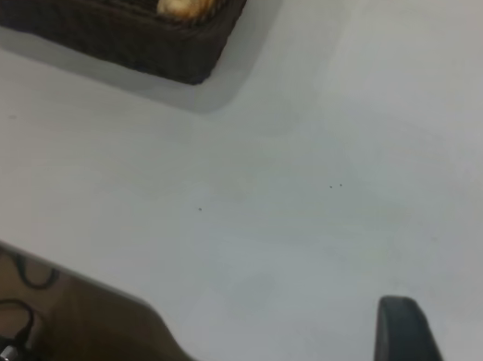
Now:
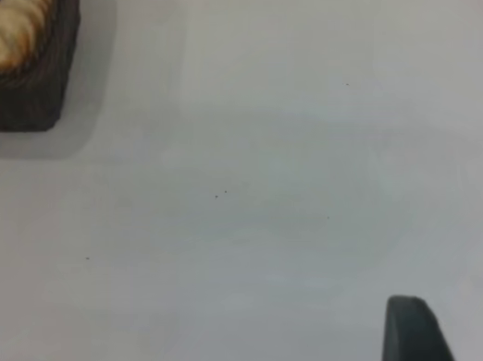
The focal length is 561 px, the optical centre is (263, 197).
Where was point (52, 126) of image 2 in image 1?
[200, 83]
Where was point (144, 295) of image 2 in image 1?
[243, 259]
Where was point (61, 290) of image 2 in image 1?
[171, 231]
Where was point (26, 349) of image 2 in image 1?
[128, 274]
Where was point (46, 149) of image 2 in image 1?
[191, 101]
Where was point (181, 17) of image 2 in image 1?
[346, 9]
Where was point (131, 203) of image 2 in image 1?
[253, 171]
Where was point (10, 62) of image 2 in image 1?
[188, 12]
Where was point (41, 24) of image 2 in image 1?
out of view
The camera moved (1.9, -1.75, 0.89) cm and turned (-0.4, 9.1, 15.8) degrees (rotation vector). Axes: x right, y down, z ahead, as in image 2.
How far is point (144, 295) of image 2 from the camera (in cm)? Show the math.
Match in image 1: (243, 259)
Lens distortion: small
Corrected for the turn = (243, 259) rotated by (0.4, -9.1, -15.8) degrees = (171, 272)
Shift in x = 171 - 144 = 27 px
Pixels from centre = 171 - 263 = -92 px
Depth = (focal length * move right - pixels from centre * move ahead) / shift = (561 * 1.9 - (-92) * 0.89) / 27 = (1065.9 - (-81.88)) / 27 = 1147.78 / 27 = 42.5 cm
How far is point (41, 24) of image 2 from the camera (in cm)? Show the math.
Match in image 1: out of view, so can't triangulate
Estimated depth: about 39.6 cm
